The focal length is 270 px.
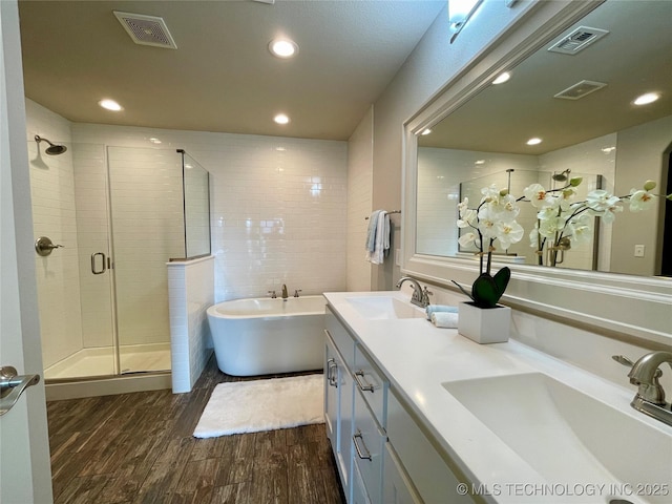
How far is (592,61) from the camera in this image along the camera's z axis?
0.81m

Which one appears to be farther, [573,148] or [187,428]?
[187,428]

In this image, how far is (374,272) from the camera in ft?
8.36

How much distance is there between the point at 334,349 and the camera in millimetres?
1438

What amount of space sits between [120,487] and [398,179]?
2.43 metres

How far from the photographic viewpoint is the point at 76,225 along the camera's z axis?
2883 millimetres

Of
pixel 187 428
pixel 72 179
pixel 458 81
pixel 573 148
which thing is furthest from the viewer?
pixel 72 179

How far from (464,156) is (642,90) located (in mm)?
727

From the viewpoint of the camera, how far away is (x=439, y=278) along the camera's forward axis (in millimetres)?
1462

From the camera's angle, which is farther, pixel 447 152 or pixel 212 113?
pixel 212 113

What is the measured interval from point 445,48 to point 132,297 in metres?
3.58

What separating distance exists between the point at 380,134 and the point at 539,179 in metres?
1.54

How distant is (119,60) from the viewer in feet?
6.08

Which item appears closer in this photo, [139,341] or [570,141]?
[570,141]

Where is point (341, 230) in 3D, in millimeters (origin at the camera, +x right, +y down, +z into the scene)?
(74, -276, 3502)

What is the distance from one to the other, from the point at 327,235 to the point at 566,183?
8.97 feet

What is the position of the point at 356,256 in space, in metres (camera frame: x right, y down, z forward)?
(0.23, 0.05, 3.10)

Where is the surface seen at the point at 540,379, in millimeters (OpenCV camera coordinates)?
(548, 342, 731)

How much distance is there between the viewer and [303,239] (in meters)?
3.42

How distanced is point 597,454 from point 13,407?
4.19 feet

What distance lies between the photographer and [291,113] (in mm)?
2639

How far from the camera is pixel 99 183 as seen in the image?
2900 mm

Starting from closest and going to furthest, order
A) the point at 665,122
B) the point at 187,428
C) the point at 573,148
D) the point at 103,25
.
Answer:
the point at 665,122 → the point at 573,148 → the point at 103,25 → the point at 187,428
